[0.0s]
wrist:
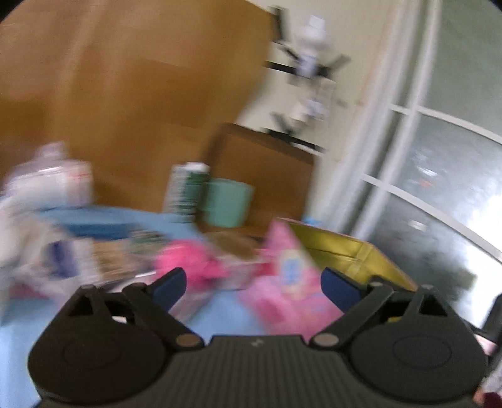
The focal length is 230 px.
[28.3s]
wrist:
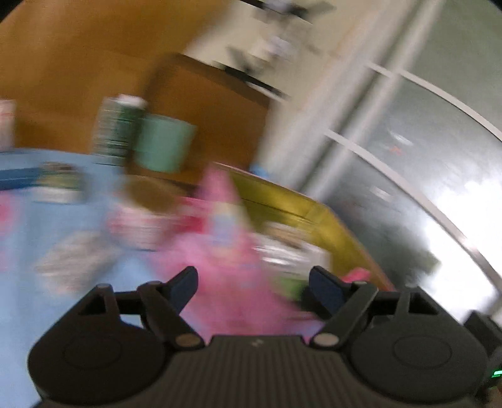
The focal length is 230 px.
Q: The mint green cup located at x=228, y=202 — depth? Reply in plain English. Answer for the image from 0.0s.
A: The camera sees the mint green cup located at x=228, y=202 at a depth of 501 mm.
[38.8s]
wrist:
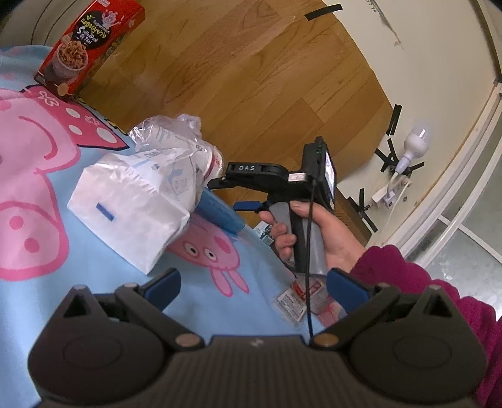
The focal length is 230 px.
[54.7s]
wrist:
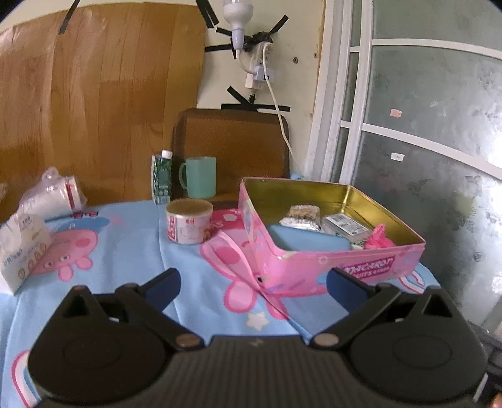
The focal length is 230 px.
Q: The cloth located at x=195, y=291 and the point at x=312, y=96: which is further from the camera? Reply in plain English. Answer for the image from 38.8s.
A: Comparing the cloth located at x=195, y=291 with the point at x=312, y=96, the object at greater depth is the point at x=312, y=96.
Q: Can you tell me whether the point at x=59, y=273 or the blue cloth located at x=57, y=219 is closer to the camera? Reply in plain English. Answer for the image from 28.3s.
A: Of the point at x=59, y=273 and the blue cloth located at x=57, y=219, the shallower in depth is the point at x=59, y=273.
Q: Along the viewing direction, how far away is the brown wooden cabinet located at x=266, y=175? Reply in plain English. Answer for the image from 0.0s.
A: The estimated depth of the brown wooden cabinet located at x=266, y=175 from the camera is 590 mm.
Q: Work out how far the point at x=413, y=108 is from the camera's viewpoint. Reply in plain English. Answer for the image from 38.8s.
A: Seen from the camera, the point at x=413, y=108 lies at a depth of 582 mm.
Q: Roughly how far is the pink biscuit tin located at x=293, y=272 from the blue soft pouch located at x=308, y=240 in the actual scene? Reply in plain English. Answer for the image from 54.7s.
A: The distance from the pink biscuit tin located at x=293, y=272 to the blue soft pouch located at x=308, y=240 is 68 mm.
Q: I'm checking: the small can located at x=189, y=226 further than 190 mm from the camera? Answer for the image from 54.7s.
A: yes
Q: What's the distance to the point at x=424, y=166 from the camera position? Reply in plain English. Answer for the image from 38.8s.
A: The camera sees the point at x=424, y=166 at a depth of 714 mm.
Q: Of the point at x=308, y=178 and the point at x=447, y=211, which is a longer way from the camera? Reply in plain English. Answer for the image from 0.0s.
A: Depth comparison of the point at x=308, y=178 and the point at x=447, y=211: the farther is the point at x=308, y=178.
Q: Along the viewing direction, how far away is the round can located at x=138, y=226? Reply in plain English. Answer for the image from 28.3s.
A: The range from the camera to the round can located at x=138, y=226 is 223 mm.
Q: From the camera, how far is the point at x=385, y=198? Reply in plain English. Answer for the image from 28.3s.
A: The camera depth at the point at x=385, y=198 is 509 mm.
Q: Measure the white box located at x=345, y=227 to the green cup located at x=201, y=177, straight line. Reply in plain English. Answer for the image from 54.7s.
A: Measured in 3D, the distance from the white box located at x=345, y=227 to the green cup located at x=201, y=177 is 355 mm.
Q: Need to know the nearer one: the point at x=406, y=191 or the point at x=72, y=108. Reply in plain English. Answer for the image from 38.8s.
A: Comparing the point at x=406, y=191 and the point at x=72, y=108, the smaller distance from the camera belongs to the point at x=72, y=108.
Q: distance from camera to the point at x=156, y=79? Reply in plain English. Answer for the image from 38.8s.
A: The camera is separated from the point at x=156, y=79 by 392 mm.
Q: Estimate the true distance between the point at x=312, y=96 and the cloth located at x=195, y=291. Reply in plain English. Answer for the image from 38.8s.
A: From the point at x=312, y=96 to the cloth located at x=195, y=291 it is 487 mm.
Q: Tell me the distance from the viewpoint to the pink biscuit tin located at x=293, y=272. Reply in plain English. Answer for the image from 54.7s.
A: The pink biscuit tin located at x=293, y=272 is at a depth of 277 mm.
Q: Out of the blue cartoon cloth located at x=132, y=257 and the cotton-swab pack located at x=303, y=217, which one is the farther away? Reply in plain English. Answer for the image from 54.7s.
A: Of the blue cartoon cloth located at x=132, y=257 and the cotton-swab pack located at x=303, y=217, the camera is farther from the cotton-swab pack.
